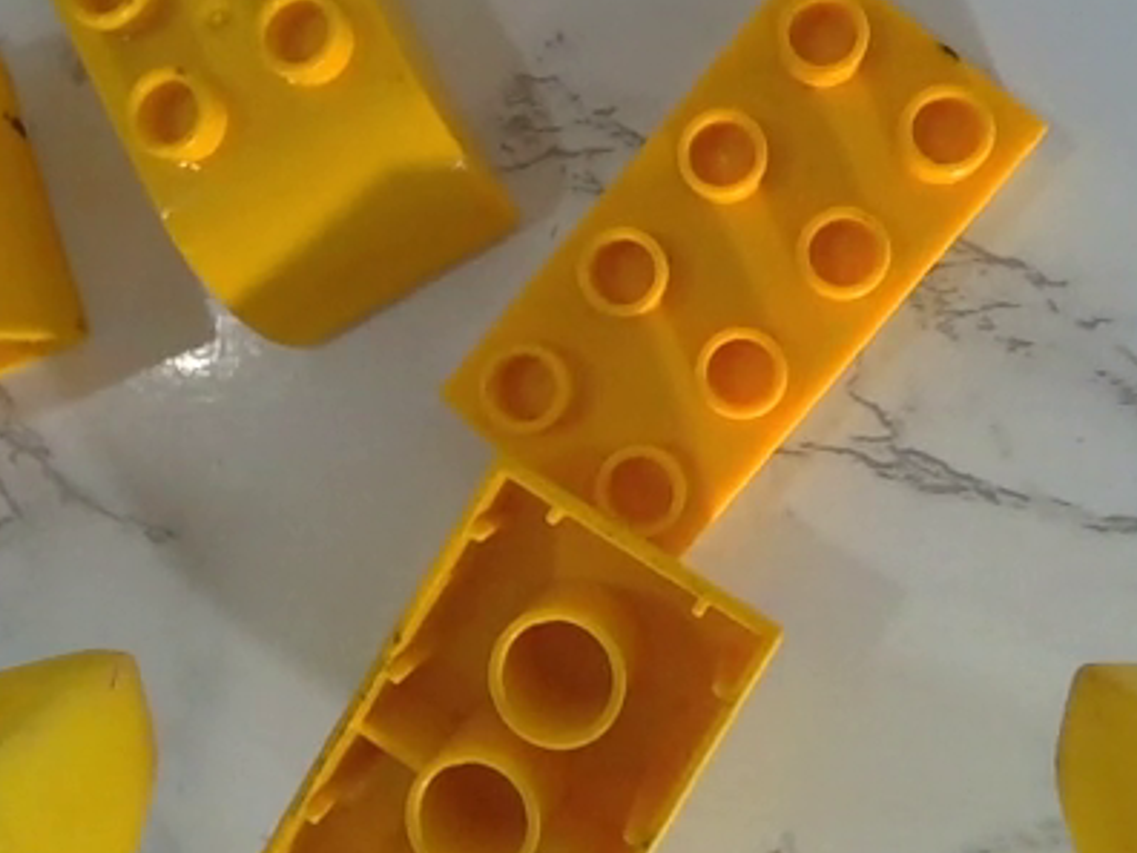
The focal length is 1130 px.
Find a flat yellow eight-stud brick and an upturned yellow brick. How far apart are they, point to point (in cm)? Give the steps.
Flat yellow eight-stud brick: pixel (745, 280), depth ≈ 11.7 cm
Upturned yellow brick: pixel (501, 739), depth ≈ 10.9 cm
Difference in the image plane ≈ 5.1 cm
Depth difference = 11.7 − 10.9 = 0.8 cm
Distance = √(difference in the image plane² + depth difference²) = √(5.1² + 0.8²) = 5.2 cm
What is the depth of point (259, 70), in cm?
11.8
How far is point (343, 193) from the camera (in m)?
0.12
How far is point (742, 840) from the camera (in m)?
0.12
